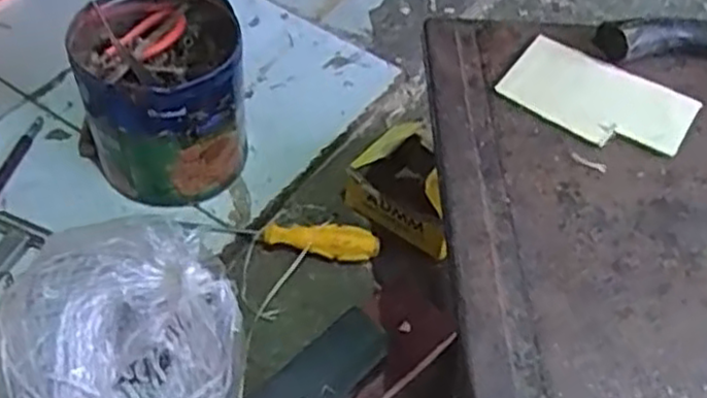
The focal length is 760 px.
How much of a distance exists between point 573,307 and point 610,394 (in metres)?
0.05

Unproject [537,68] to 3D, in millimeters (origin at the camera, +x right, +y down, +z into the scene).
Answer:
(129, -91, 538)

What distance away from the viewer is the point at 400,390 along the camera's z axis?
63.1cm

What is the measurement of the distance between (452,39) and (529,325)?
0.24m

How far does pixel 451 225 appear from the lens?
1.465ft

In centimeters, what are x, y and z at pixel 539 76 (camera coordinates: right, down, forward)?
(12.9, -8.5, 53.1)

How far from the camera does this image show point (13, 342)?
1.564 ft

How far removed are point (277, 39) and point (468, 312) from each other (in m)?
0.56

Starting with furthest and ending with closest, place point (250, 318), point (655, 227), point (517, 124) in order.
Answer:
point (250, 318), point (517, 124), point (655, 227)

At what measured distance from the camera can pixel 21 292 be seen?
0.50 m

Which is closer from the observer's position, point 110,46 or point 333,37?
point 110,46

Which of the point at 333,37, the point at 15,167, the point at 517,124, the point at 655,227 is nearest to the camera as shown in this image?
the point at 655,227

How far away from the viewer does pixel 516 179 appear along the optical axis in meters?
0.47

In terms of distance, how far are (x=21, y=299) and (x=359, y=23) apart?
57.2 cm

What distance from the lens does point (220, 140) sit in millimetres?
682

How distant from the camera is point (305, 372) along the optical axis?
58.0 cm

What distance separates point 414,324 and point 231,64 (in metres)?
0.27

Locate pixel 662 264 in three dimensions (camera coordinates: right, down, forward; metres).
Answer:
(0.176, 0.037, 0.437)

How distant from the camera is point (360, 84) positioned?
856 millimetres

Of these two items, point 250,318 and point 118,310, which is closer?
point 118,310

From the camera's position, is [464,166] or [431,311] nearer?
[464,166]

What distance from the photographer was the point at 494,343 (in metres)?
0.40

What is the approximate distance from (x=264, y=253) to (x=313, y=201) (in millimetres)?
86
